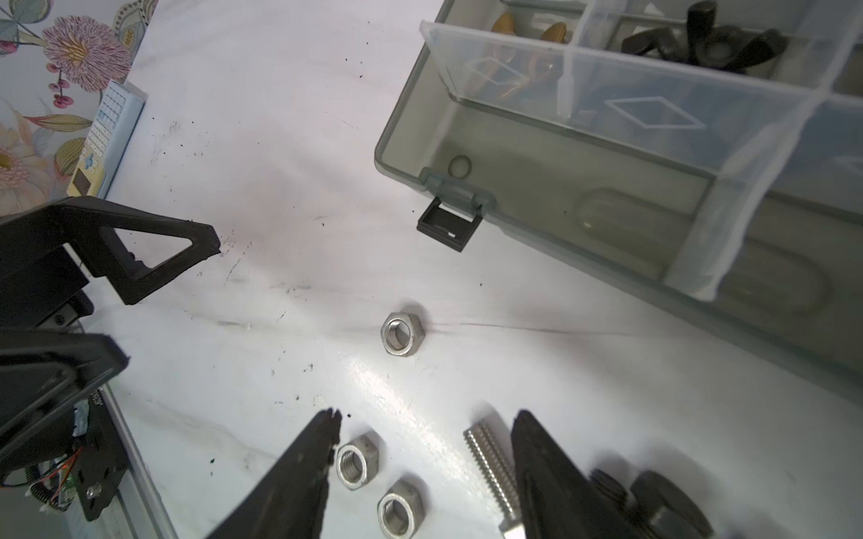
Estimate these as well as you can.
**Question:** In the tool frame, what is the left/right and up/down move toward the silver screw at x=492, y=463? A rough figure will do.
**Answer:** The sideways and vertical offset from the gripper's axis to the silver screw at x=492, y=463 is 4 centimeters right and 7 centimeters down.

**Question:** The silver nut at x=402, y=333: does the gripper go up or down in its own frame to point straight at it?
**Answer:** To aim directly at the silver nut at x=402, y=333, the end effector must shift, in its own frame, down.

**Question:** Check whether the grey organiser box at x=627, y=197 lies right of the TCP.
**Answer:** Yes

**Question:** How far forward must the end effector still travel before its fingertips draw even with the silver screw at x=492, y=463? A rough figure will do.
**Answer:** I'd say 3 centimeters.

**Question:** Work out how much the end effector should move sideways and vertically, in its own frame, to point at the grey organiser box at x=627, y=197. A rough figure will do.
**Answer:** The gripper should go 11 centimeters right and 4 centimeters up.

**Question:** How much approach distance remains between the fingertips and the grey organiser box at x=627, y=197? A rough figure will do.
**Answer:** That'd be 9 centimeters.

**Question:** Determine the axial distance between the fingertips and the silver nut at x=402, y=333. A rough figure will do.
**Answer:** About 9 centimeters, forward only.

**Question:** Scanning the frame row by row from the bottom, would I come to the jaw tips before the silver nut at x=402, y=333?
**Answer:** Yes.

